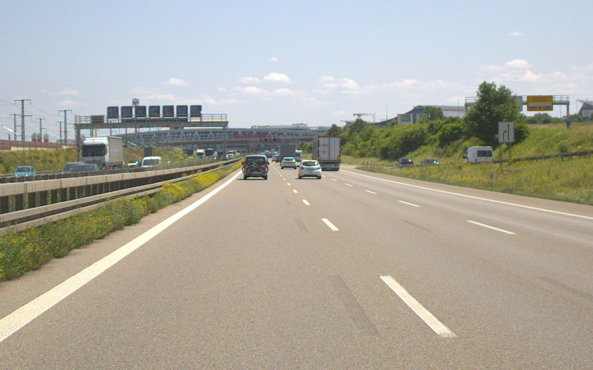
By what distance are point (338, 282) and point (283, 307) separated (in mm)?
2980

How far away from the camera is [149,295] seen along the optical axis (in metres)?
15.4

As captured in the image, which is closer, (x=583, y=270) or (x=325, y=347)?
(x=325, y=347)

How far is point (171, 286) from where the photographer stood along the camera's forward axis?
16.6 m

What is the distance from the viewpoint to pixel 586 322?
43.2 ft

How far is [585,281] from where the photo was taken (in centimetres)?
1777

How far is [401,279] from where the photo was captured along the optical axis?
1768 centimetres

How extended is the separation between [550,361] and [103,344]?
358 centimetres

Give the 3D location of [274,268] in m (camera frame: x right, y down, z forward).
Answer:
(-0.30, 1.15, 19.11)

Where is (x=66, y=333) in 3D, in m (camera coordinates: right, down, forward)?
(-2.00, 1.28, 12.05)

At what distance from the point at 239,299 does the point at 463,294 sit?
266 cm

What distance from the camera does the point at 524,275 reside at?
18.6 meters

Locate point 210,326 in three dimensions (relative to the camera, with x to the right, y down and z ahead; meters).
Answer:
(-0.78, 1.27, 12.62)

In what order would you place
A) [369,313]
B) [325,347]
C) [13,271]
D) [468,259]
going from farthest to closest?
[468,259] > [13,271] > [369,313] > [325,347]

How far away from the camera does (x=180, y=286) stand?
16527 millimetres

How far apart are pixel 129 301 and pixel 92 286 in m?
1.84

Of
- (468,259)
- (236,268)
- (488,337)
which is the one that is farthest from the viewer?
(468,259)

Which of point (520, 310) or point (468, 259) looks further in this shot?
point (468, 259)

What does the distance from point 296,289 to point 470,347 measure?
5.11 metres

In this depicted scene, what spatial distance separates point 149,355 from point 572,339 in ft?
12.1

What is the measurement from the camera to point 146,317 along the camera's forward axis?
13.4 m

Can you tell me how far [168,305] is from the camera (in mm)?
14360

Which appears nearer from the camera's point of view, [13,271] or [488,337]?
[488,337]
